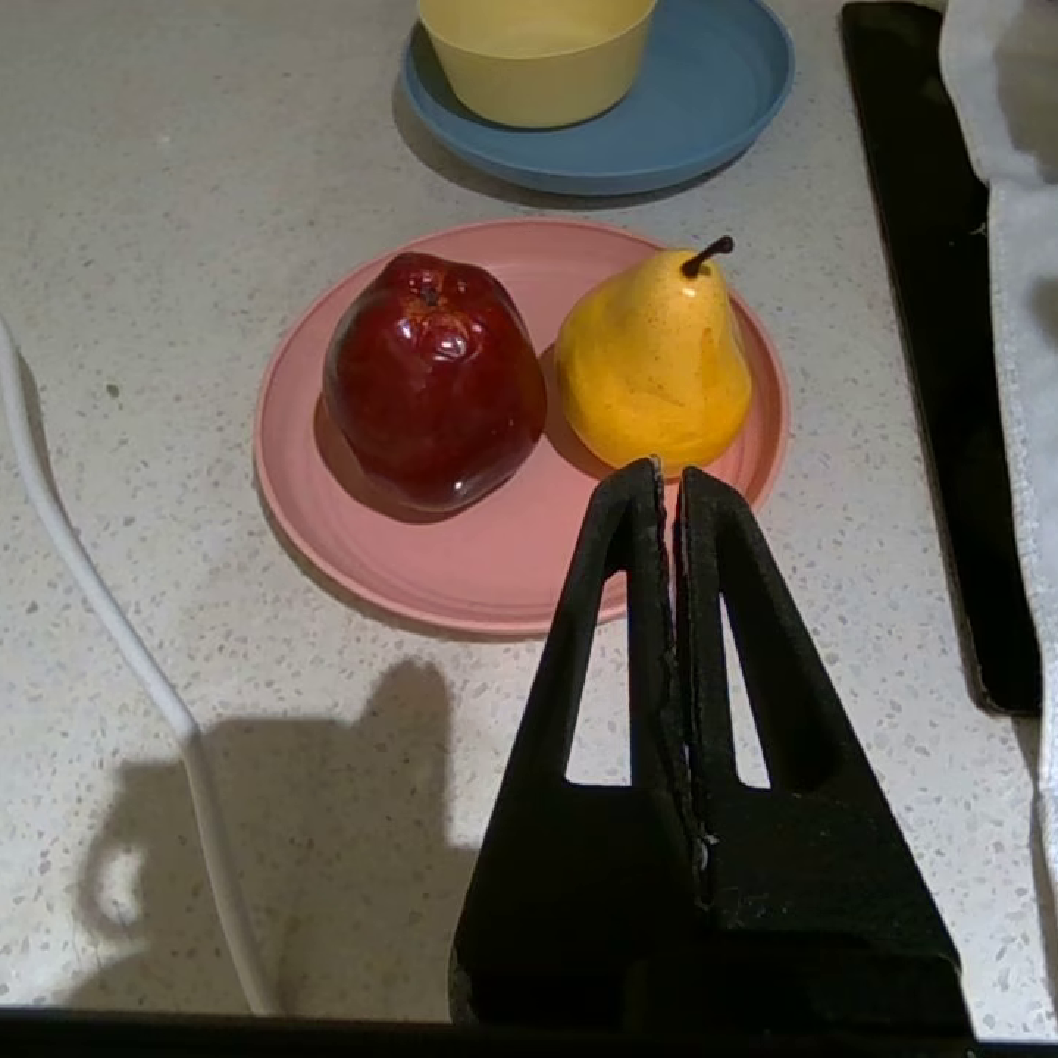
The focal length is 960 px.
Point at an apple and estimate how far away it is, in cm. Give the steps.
Location: (434, 372)
Endpoints: (372, 281), (499, 485)
Span in pixels = sqrt((499 - 372)^2 + (485 - 281)^2) = 240 px
Actual span ≈ 8.1 cm
Distance from the camera = focal length * actual span / span in pixels = 960 * 8.1 / 240 = 32.4 cm
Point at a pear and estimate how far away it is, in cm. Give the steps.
Location: (650, 357)
Endpoints: (558, 375), (740, 350)
Span in pixels = sqrt((740 - 558)^2 + (375 - 350)^2) = 184 px
Actual span ≈ 6.5 cm
Distance from the camera = focal length * actual span / span in pixels = 960 * 6.5 / 184 = 33.9 cm
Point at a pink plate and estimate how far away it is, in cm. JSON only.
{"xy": [466, 570], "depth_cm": 35.2}
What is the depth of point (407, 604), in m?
0.332
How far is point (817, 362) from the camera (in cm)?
41.9
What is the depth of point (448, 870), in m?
0.300
